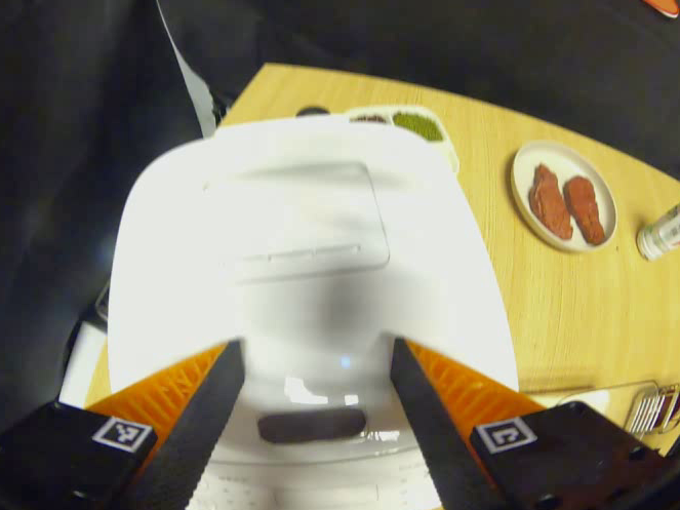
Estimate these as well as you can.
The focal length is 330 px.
1. Could you estimate how far pixel column 91, row 84 is from the camera, in cm? A rough figure will do.
43
2. Tell me how far into the scene pixel column 343, row 11 sits, measured from the camera. In cm, please. A rough figure will do.
46
3. Pick the nearer of pixel column 493, row 237 and pixel column 504, row 71.
pixel column 493, row 237
4. Judge whether pixel column 119, row 194 lies more than 30 cm away from the camera. Reply YES or NO.
YES.
5. What's the depth to pixel column 573, row 121, in cm? A rough figure will do.
48
6. Can you measure pixel column 493, row 237 to pixel column 91, row 84, in cm? A rough figure will do.
79
